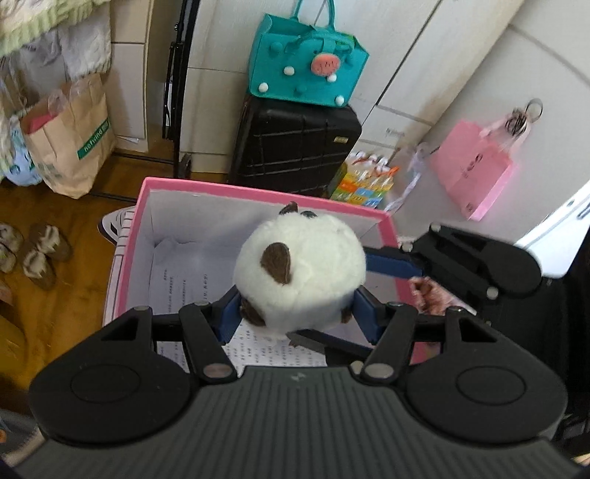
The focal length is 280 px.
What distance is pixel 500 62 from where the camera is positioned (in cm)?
71.0

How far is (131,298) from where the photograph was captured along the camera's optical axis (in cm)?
14.4

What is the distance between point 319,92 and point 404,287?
0.646m

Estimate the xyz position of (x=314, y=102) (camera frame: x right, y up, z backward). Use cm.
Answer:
(5.0, 35.6, -73.0)

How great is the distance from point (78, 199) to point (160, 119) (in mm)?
505

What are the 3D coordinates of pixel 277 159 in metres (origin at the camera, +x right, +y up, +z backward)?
(-0.059, 0.206, -0.819)

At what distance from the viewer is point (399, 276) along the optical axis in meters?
0.169

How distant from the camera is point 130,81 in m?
0.776

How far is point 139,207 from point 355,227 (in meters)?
0.176

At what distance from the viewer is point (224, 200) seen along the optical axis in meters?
0.202

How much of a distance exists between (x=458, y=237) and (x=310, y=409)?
160mm

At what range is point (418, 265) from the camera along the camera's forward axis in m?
0.158

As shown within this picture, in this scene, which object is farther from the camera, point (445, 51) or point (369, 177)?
point (369, 177)

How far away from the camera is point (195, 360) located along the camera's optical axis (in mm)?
63

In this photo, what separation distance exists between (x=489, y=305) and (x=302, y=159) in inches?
30.24

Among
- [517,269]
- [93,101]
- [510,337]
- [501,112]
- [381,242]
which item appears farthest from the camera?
[501,112]

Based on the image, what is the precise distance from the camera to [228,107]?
86.8cm

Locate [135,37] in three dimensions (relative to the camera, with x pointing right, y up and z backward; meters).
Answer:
(-0.543, 0.640, -0.635)

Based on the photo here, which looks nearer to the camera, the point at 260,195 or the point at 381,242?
the point at 260,195

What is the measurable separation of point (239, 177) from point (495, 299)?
829 mm

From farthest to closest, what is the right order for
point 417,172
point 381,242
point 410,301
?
point 417,172, point 381,242, point 410,301

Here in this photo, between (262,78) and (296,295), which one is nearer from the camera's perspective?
(296,295)

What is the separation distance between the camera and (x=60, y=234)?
71.5 centimetres
